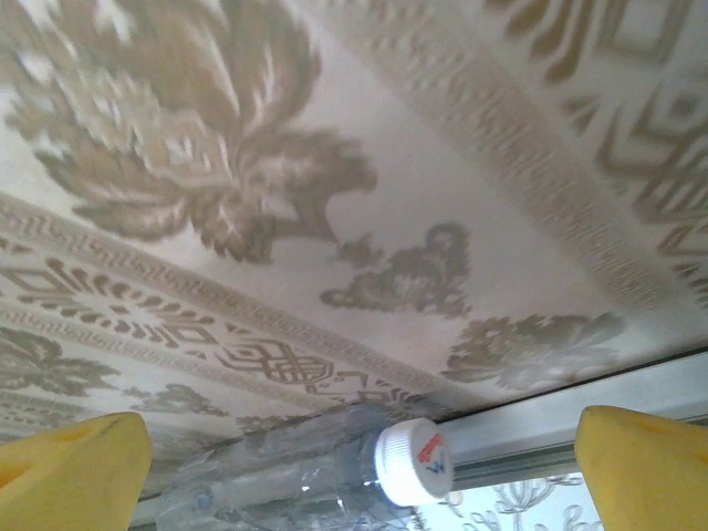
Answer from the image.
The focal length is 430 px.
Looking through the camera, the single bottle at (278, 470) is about 217 mm away.
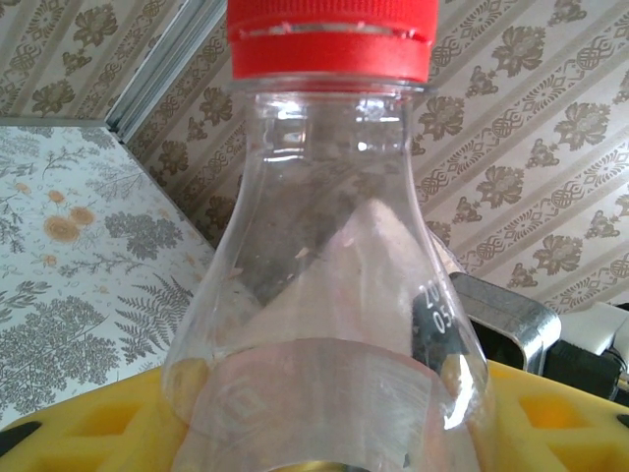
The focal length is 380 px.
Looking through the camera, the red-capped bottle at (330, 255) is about 69 mm away.
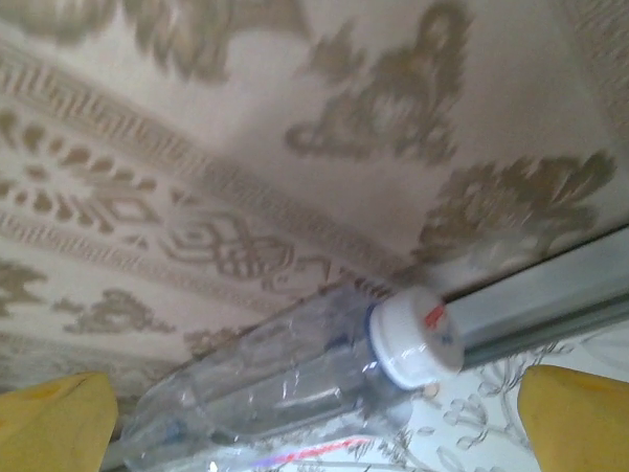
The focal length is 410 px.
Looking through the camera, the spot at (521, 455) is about 133 mm away.
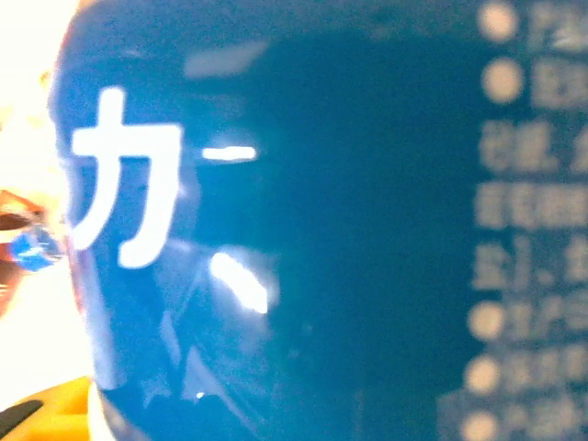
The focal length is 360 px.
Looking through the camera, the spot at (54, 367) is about 264 mm away.
